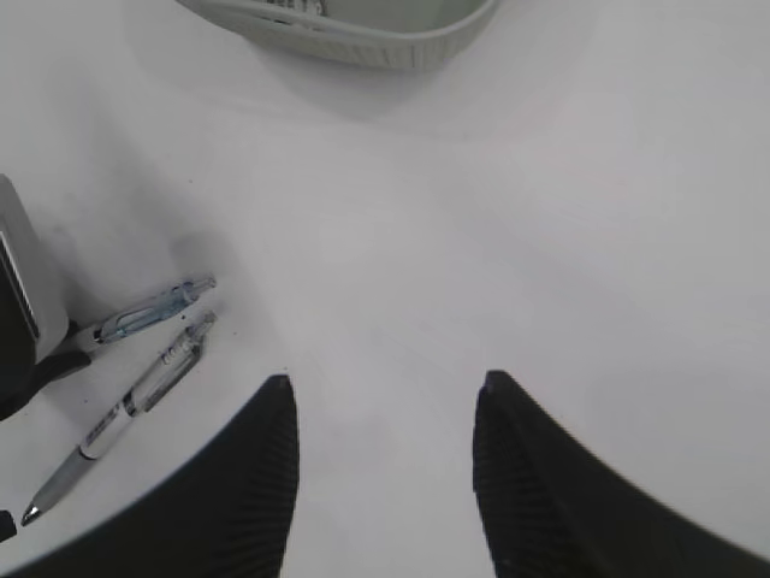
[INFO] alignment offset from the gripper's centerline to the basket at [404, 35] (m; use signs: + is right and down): (+0.010, -0.061)
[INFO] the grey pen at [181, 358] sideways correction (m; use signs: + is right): -0.098
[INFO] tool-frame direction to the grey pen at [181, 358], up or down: down
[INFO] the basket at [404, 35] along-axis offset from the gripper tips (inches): 4.5
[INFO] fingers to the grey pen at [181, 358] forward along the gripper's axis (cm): 15.5
